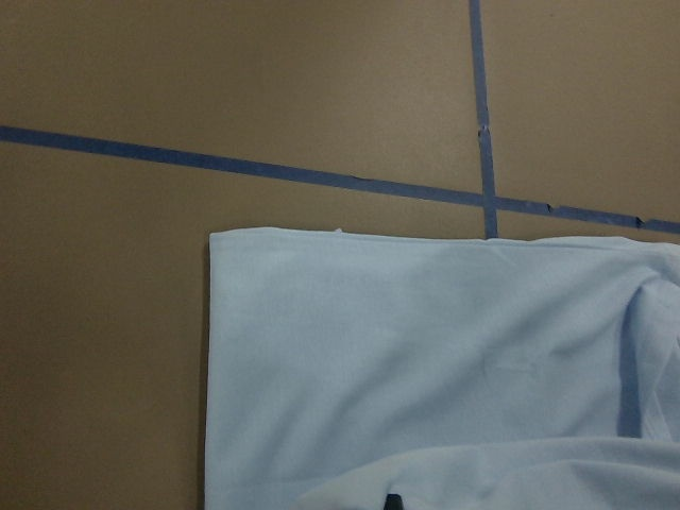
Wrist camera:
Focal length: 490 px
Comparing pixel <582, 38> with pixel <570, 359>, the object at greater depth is pixel <582, 38>.
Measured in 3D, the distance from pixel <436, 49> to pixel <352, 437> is 29.7 cm.
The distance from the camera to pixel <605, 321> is 34.6 cm.
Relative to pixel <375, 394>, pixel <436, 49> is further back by 9.7 cm.
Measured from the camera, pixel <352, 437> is 28.5 cm away.
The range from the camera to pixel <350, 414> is 28.8 cm.
